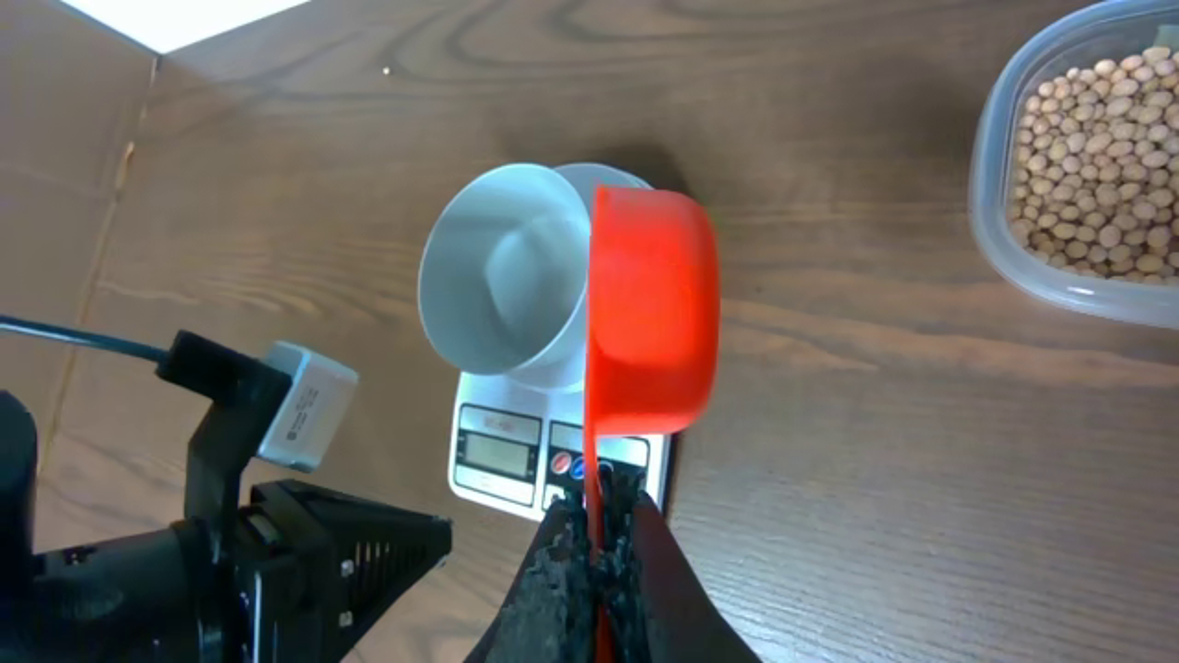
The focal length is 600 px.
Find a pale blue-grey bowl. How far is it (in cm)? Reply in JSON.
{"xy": [501, 275], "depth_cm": 38.0}
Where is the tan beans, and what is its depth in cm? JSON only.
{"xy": [1106, 155], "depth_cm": 22.1}
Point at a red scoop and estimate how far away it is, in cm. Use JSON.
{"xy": [649, 304], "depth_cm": 9.4}
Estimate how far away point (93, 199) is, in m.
0.809
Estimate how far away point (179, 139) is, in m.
0.760
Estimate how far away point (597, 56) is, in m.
0.430
